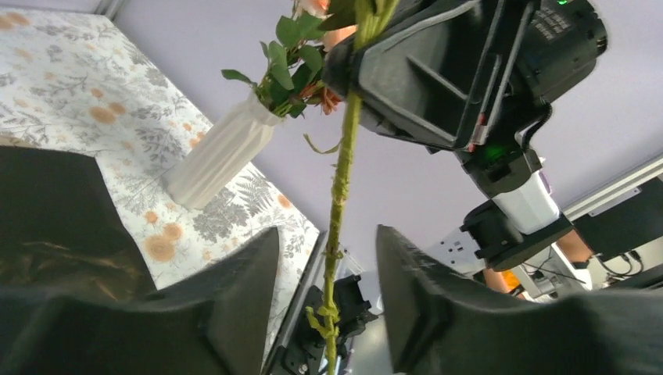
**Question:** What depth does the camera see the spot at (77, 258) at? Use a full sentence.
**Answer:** The estimated depth of the spot at (77, 258) from the camera is 403 mm.

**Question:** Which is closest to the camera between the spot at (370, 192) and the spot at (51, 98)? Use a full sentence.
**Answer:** Comparing the spot at (370, 192) and the spot at (51, 98), the smaller distance from the camera belongs to the spot at (51, 98).

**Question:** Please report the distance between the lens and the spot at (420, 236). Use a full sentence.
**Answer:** The spot at (420, 236) appears at a camera distance of 866 mm.

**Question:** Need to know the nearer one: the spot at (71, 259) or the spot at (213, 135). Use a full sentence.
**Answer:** Of the spot at (71, 259) and the spot at (213, 135), the lower depth value goes to the spot at (71, 259).

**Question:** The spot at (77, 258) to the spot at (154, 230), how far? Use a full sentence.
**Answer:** Measured point to point, the spot at (77, 258) and the spot at (154, 230) are 117 mm apart.

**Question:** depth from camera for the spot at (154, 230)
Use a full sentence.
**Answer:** The spot at (154, 230) appears at a camera distance of 513 mm.

